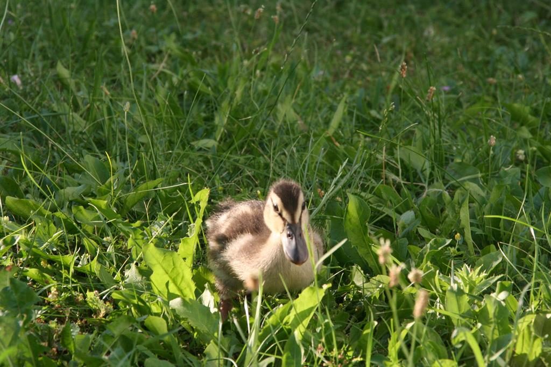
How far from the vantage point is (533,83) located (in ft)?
16.4

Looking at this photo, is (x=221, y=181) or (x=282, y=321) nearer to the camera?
(x=282, y=321)

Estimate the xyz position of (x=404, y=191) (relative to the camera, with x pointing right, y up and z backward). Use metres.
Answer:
(0.64, -0.04, -3.62)

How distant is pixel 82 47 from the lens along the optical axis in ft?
16.5

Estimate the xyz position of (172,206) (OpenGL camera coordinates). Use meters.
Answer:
(-0.48, -0.11, -3.43)

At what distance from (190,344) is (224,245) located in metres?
0.56

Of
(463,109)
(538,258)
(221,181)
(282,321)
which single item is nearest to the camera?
(282,321)

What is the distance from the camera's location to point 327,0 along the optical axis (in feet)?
20.5

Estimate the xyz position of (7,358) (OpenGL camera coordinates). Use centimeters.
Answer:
(-81, -53, -220)

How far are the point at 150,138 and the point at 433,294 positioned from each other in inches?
64.0

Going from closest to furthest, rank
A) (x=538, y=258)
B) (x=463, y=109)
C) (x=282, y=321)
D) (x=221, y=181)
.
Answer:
(x=282, y=321) → (x=538, y=258) → (x=221, y=181) → (x=463, y=109)

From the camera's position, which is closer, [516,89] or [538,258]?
[538,258]

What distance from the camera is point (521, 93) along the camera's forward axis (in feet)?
15.8

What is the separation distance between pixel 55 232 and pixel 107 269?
0.34m

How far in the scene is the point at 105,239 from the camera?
3.12 m

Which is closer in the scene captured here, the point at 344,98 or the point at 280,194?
the point at 280,194

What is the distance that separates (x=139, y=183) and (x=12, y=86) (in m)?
1.20

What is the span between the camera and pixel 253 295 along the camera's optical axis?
7.85ft

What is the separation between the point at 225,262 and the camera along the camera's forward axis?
295 centimetres

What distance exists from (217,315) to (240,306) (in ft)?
1.18

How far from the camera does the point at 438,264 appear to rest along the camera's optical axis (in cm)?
299

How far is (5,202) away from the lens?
10.5 feet

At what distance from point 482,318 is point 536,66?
3447 mm
